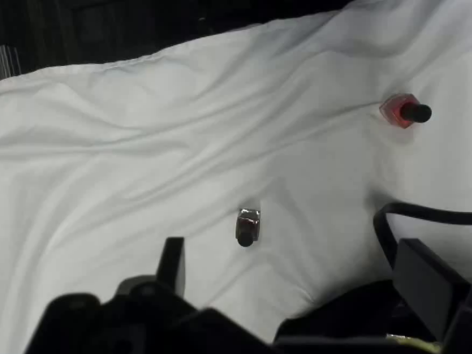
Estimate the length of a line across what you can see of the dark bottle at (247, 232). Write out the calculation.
Real size ≈ 4.8 cm
Endpoints: (246, 247), (249, 208)
Size in the image = √((249 − 246)² + (247 − 208)²) = 39 px
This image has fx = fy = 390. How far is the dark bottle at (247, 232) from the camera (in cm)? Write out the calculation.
Depth = focal length × real size ÷ size in the image = 390 × 4.8 ÷ 39 = 48.0 cm
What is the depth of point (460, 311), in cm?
9.8
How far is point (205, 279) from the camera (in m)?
0.524
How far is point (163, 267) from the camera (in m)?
0.131
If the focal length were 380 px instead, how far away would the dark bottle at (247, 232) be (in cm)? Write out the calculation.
Depth = focal length × real size ÷ size in the image = 380 × 4.8 ÷ 39 = 46.8 cm
